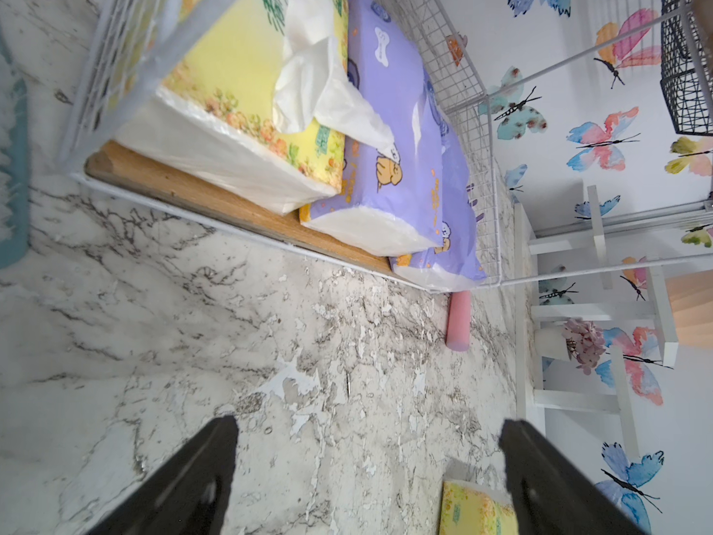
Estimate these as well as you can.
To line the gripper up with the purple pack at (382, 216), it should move 1 centimetre to the right and 2 centimetres up.
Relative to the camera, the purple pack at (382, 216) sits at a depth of 18 centimetres.
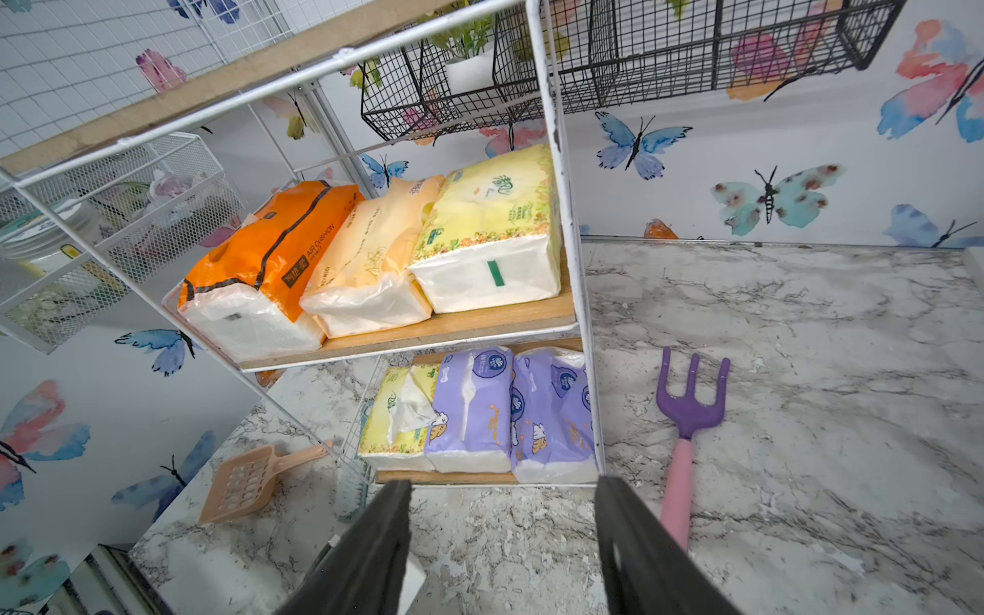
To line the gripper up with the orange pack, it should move 16 centimetres to the left and 1 centimetre up.
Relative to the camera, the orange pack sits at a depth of 25 centimetres.
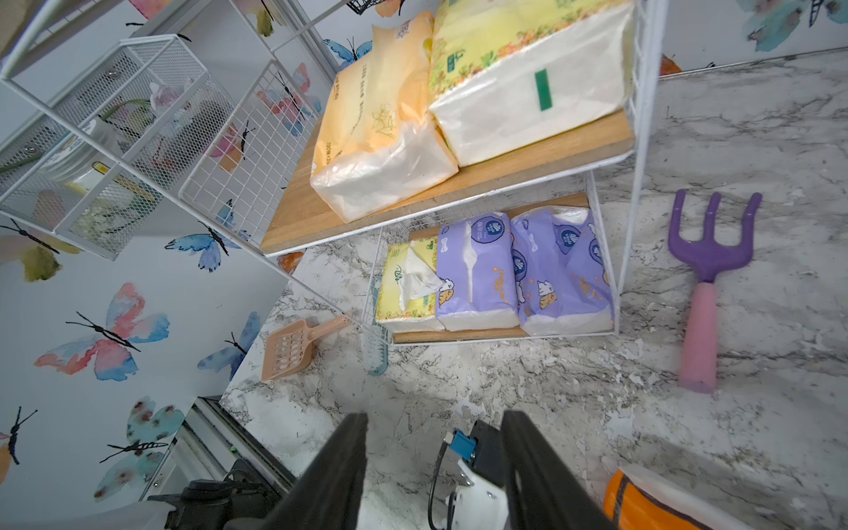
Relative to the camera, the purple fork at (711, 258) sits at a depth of 32 centimetres.
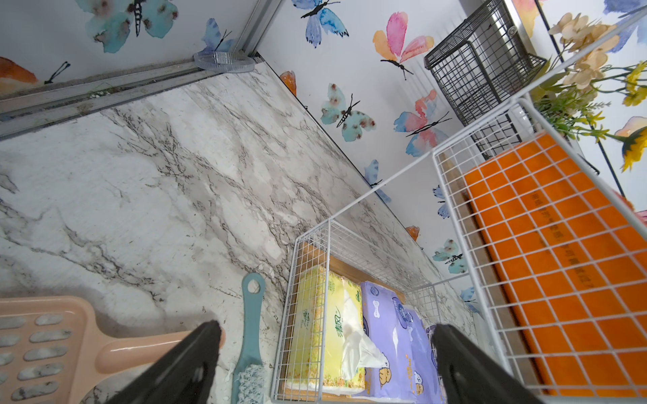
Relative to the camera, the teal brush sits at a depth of 23 centimetres.
